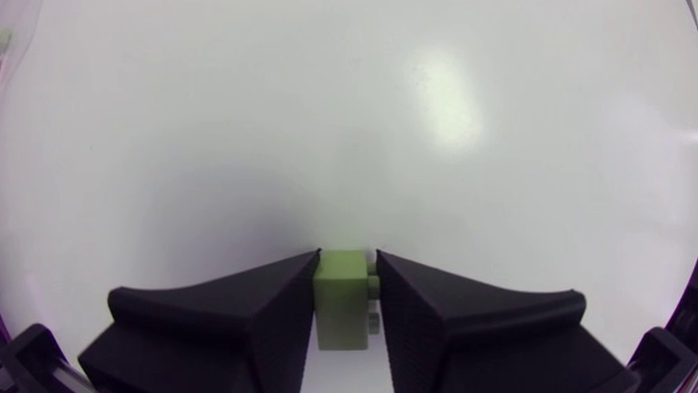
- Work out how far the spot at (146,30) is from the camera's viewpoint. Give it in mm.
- 116 mm
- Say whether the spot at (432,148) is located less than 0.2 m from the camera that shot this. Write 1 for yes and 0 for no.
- 1
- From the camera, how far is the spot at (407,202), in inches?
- 4.8 in
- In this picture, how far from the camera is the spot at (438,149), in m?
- 0.118 m
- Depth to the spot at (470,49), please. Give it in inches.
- 4.4 in
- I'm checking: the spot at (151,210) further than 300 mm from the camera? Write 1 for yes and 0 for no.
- 0
